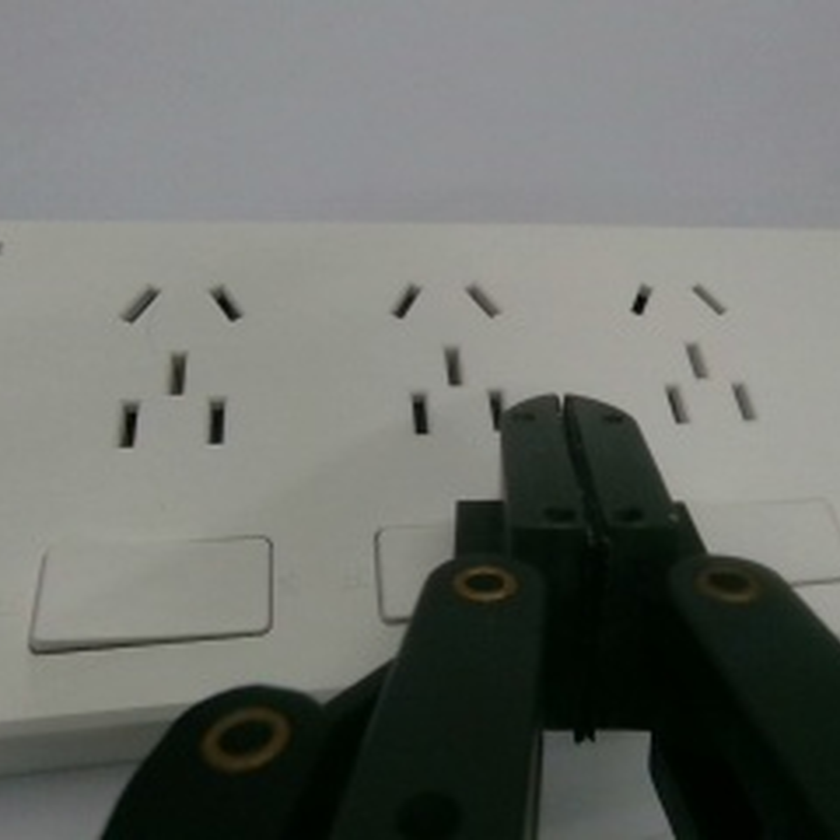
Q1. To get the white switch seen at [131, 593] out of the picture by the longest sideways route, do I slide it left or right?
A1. right

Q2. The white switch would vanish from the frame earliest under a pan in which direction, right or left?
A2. right

